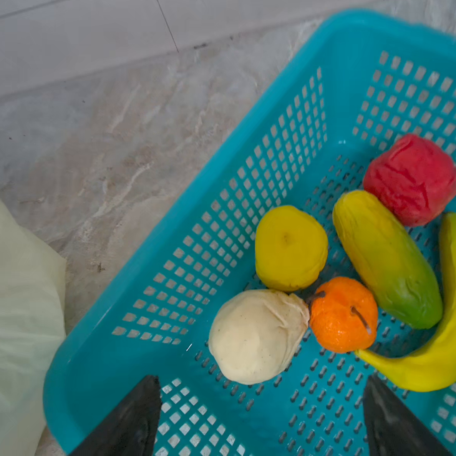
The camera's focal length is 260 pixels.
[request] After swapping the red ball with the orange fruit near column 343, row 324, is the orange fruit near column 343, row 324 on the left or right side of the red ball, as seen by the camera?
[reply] right
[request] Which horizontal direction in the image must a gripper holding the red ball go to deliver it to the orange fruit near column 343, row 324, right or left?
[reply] left
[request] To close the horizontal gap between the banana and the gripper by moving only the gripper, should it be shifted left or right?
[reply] right
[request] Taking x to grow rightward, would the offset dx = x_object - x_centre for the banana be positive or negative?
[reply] positive
